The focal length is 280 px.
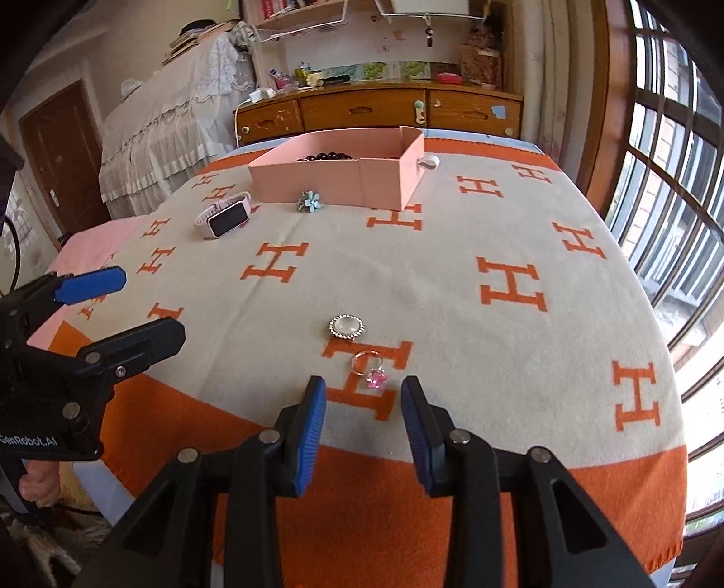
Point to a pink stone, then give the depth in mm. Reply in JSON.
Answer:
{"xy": [369, 368], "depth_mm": 140}

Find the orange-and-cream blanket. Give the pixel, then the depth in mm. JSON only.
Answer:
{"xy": [453, 281], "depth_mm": 172}

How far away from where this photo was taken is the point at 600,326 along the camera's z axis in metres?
0.133

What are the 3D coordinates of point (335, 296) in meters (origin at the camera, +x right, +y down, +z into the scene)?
(-0.018, -0.009, 0.175)

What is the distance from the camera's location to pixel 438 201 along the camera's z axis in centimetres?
24.0

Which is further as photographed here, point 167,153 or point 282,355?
point 167,153

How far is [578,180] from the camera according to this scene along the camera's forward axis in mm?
585

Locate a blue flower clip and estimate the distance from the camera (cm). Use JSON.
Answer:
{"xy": [309, 201], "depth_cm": 24.4}

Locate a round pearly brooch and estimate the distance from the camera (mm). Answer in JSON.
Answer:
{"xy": [345, 326], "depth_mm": 153}

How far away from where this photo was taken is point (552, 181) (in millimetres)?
268

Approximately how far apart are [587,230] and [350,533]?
30.7 centimetres

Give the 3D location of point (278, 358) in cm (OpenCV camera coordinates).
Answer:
(-4.7, 2.6, 15.0)

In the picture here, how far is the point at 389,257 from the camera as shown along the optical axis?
19.3 centimetres

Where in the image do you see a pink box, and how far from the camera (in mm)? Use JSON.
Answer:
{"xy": [335, 176], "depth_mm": 230}

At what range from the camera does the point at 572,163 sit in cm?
61.0

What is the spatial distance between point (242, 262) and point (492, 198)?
9.58 inches

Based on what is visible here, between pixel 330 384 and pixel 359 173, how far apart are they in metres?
0.177

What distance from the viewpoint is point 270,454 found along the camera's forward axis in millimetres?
71

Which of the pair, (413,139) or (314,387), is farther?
(413,139)

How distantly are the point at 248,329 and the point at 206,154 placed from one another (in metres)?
1.301

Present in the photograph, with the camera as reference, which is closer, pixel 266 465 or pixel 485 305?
pixel 266 465

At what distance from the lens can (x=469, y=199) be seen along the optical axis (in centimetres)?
24.0

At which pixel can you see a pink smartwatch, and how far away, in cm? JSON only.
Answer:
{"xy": [222, 219], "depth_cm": 24.1}
